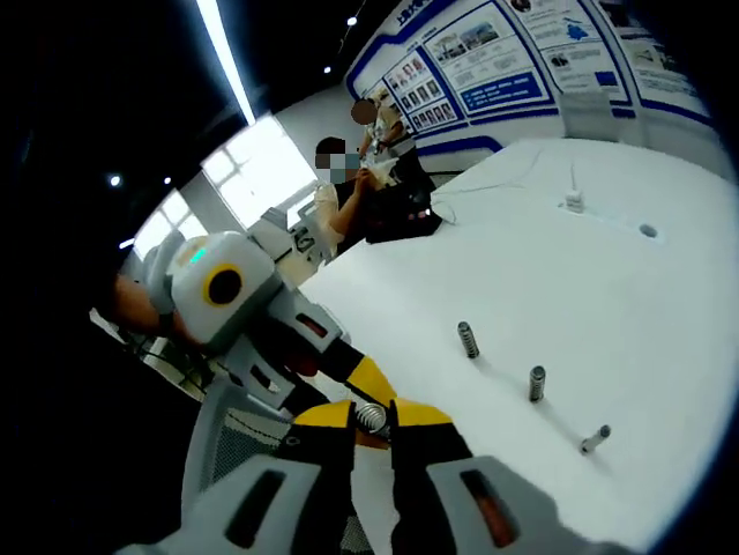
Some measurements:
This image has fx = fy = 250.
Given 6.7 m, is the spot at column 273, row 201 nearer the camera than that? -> yes
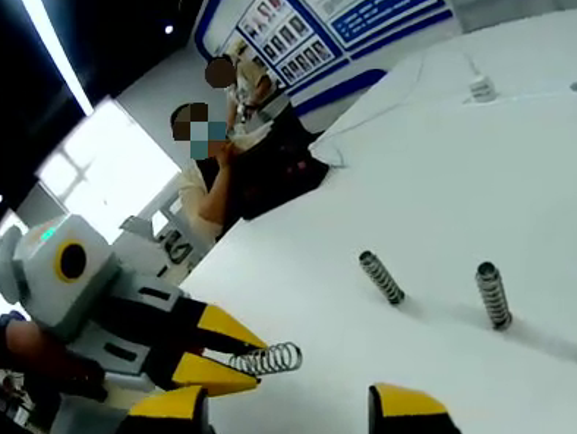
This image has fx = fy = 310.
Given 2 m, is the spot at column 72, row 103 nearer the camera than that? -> no
